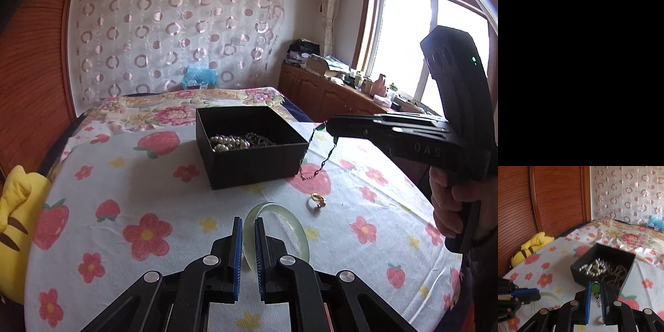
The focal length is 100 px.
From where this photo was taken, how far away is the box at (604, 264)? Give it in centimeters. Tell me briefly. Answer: Close to 27.1 cm.
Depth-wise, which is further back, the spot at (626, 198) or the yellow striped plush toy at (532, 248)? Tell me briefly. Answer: Farther: the spot at (626, 198)
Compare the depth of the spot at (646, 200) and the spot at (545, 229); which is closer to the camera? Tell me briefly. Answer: The spot at (545, 229).
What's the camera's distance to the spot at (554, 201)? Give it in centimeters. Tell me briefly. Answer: Roughly 93.3 cm.
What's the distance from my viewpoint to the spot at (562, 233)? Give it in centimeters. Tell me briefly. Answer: Depth: 109.4 cm.
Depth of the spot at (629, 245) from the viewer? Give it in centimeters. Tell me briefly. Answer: Maybe 86.0 cm.
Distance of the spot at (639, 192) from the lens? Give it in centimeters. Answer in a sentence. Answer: That's 140.8 cm.
